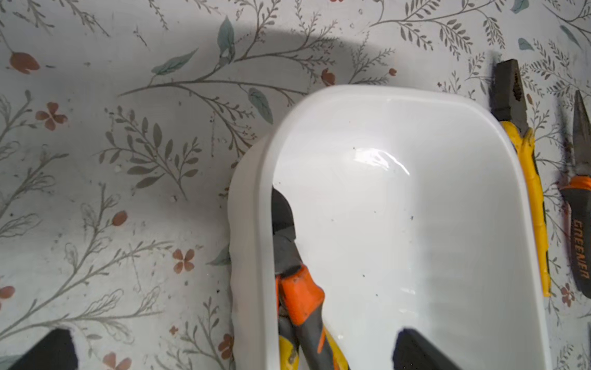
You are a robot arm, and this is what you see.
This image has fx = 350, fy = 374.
am i right that the surface at (x=555, y=60) is further from camera than the surface at (x=396, y=61)
Yes or no?
Answer:
Yes
Say the depth of the surface at (x=457, y=241). (Unit: cm)
Answer:
24.4 cm
How far off is the surface at (x=457, y=241) from the surface at (x=188, y=152), in cm?
Answer:
17.3 cm
Find the depth of the surface at (x=136, y=144). (Unit: cm)
Answer:
16.7 cm
Has the surface at (x=519, y=24) got more than 10 cm of space between it and the camera? Yes or no?
Answer:
Yes
Straight-line distance, the surface at (x=396, y=61) to the surface at (x=519, y=24), in cm?
Answer:
16.6 cm
